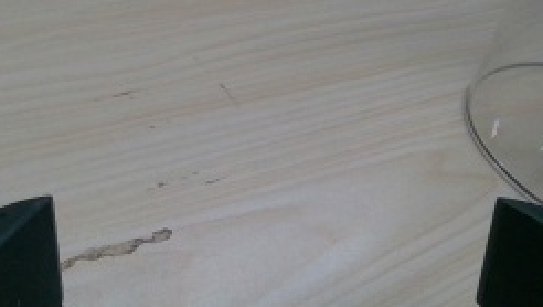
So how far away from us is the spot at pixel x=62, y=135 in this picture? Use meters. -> 0.186 m.
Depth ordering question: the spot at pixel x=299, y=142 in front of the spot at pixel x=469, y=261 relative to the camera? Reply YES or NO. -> NO.
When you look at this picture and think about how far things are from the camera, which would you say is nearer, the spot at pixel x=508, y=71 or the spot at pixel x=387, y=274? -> The spot at pixel x=387, y=274.
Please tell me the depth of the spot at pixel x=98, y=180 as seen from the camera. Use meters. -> 0.172 m.
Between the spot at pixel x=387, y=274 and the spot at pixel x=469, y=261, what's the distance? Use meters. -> 0.031 m.
